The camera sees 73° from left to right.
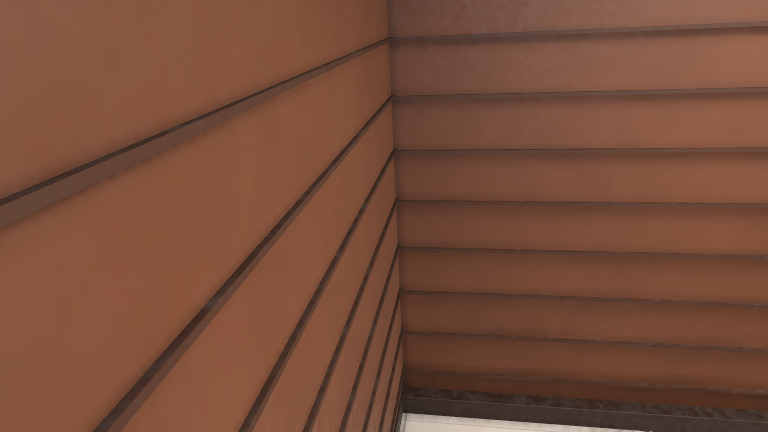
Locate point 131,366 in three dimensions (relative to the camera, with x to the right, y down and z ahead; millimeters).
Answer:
(-289, 172, 599)

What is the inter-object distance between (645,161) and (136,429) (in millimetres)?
2400

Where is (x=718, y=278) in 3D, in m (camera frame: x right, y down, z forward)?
(1.646, 0.308, 2.570)

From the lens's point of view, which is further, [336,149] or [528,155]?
[528,155]

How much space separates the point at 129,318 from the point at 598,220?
2377 millimetres

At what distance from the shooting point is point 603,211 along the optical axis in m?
2.535

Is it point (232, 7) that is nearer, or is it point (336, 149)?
point (232, 7)

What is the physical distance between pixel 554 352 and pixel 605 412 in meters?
0.395

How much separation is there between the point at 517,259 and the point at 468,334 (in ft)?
1.671

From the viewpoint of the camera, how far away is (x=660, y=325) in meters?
2.713

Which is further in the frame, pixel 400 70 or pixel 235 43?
pixel 400 70

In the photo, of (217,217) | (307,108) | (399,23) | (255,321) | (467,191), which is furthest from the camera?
(467,191)

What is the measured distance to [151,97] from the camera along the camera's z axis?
2.064ft

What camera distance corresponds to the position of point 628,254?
2.539 m

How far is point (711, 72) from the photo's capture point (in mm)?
2234

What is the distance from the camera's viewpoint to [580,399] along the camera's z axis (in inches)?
113.22

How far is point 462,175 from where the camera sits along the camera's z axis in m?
2.578

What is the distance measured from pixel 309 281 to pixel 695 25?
193.2 cm

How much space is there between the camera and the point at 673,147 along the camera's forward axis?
237.3 centimetres

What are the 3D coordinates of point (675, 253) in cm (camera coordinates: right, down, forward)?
(140.3, 18.0, 251.4)

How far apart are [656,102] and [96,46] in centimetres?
235.0

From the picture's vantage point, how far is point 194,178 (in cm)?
72.9

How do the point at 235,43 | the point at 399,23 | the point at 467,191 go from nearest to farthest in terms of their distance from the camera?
1. the point at 235,43
2. the point at 399,23
3. the point at 467,191
